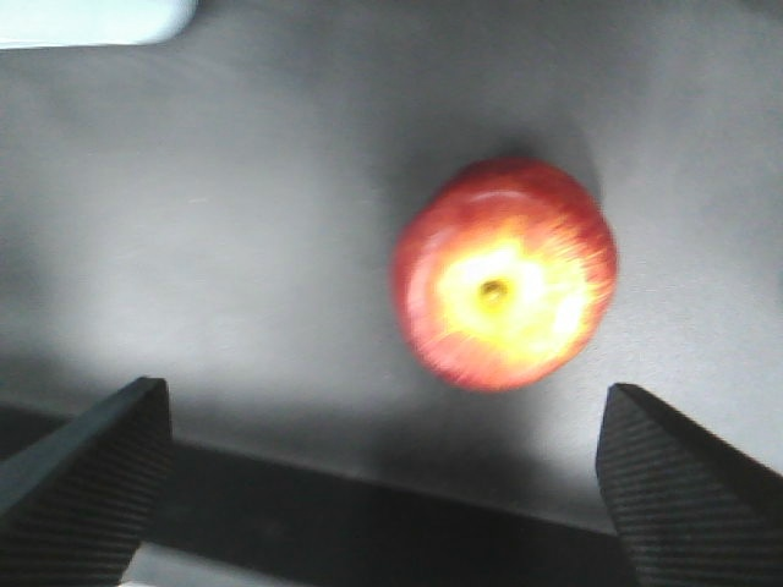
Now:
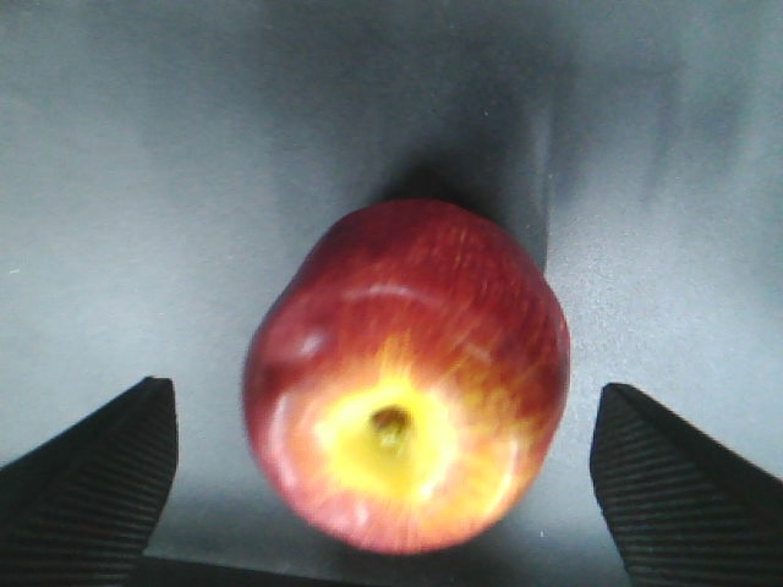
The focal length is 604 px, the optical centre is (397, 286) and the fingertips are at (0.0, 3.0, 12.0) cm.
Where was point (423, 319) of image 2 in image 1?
[532, 210]
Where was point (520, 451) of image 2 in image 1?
[586, 305]
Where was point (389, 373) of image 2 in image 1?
[506, 242]
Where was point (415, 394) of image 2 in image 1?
[522, 257]
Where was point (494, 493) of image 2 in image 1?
[564, 335]
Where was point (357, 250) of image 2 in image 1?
[488, 171]
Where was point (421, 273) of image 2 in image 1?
[532, 185]
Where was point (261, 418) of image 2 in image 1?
[407, 276]
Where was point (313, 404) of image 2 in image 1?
[449, 263]
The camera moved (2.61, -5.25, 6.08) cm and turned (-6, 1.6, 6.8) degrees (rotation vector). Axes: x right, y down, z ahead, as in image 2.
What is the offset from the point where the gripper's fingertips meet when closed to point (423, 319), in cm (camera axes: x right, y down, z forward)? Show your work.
Same point in image 1: (532, 210)
Lens distortion: small
With the camera's turn undone = (532, 210) rotated by (6, -1.6, -6.8) degrees = (503, 131)
Shift in y = 131 - 319 = -188 px
Pixels from centre = 131 - 286 = -155 px
Depth = (focal length · move down - pixels from centre · move ahead) / shift = (604 · (-5.25) - (-155) · 6.08) / (-188) = (-3171 - (-942.4)) / (-188) = -2228.6 / (-188) = 11.9 cm
Right of the camera = (x - centre x) · depth / focal length = (423 - 397) · 11.9 / 604 = 0.5 cm
Down from the camera = (y - centre y) · depth / focal length = (319 - 286) · 11.9 / 604 = 0.7 cm
From the fingertips = (right, down, depth) - fingertips = (0.5, 0.7, 11.9) - (0.0, 3.0, 12.0) = (0.5, -2.3, -0.1) cm
Between the fingers? no
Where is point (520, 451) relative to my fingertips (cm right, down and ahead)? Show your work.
Same point in image 1: (586, 305)
Lens distortion: small
With the camera's turn undone = (586, 305) rotated by (6, -1.6, -6.8) degrees = (566, 220)
Shift in y = 220 - 451 = -231 px
Pixels from centre = 220 - 286 = -66 px
Depth = (focal length · move down - pixels from centre · move ahead) / shift = (604 · (-5.25) - (-66) · 6.08) / (-231) = (-3171 - (-401.28)) / (-231) = -2769.72 / (-231) = 12.0 cm
Right of the camera = (x - centre x) · depth / focal length = (520 - 397) · 12.0 / 604 = 2.4 cm
Down from the camera = (y - centre y) · depth / focal length = (451 - 286) · 12.0 / 604 = 3.3 cm
From the fingertips = (right, down, depth) - fingertips = (2.4, 3.3, 12.0) - (0.0, 3.0, 12.0) = (2.4, 0.3, 0.0) cm
Between the fingers? maybe
